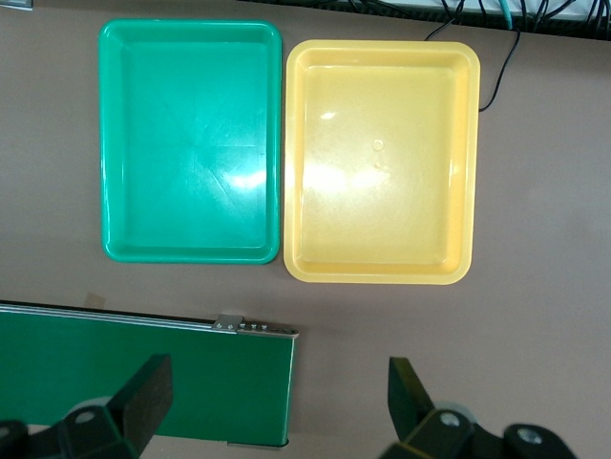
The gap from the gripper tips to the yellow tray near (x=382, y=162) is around 42.3cm.
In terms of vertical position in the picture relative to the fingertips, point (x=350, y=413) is further down.
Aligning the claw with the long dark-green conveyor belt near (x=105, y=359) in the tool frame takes 25.5cm left and 14.7cm down.
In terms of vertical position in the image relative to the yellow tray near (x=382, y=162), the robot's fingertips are further down.
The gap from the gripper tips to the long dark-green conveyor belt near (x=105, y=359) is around 42.8cm.
